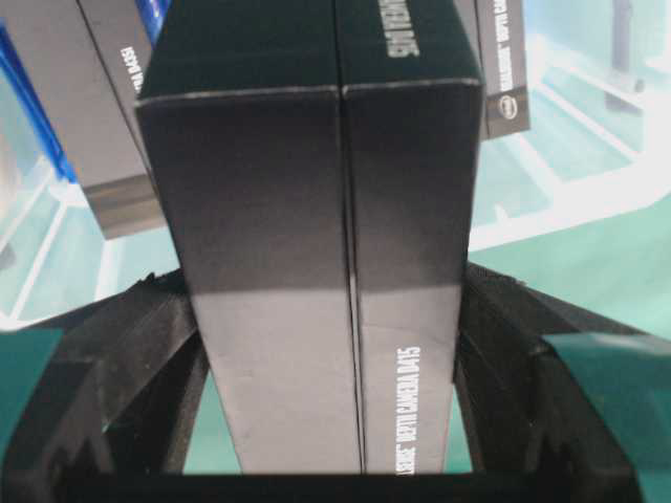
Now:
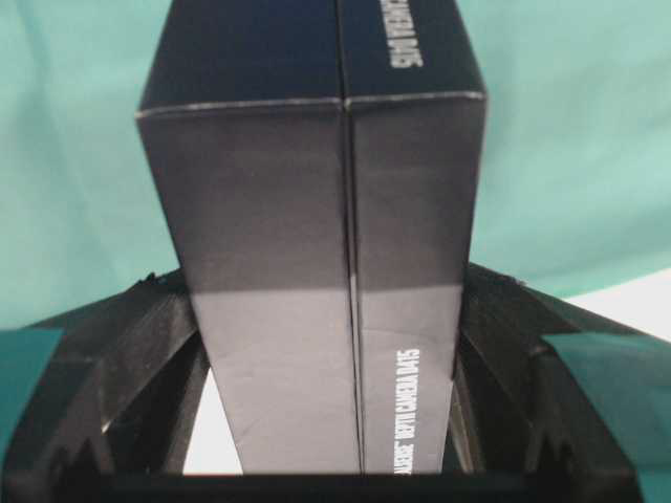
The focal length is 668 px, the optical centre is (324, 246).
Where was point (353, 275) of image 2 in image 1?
moved
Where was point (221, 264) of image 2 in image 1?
moved
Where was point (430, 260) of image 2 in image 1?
moved
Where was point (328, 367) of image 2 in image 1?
moved
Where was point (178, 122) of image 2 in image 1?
moved
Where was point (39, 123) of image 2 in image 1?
hidden
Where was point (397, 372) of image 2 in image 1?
moved
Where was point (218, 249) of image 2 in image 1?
moved
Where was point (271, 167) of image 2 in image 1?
moved
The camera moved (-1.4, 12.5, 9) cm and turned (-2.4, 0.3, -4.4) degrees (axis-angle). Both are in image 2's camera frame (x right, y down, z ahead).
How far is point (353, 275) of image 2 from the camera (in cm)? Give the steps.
Match in image 1: it moved, so can't triangulate
Depth by eye ≈ 12.5 cm
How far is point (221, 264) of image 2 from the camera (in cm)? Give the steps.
Match in image 1: it moved, so can't triangulate
Depth by eye ≈ 12.4 cm
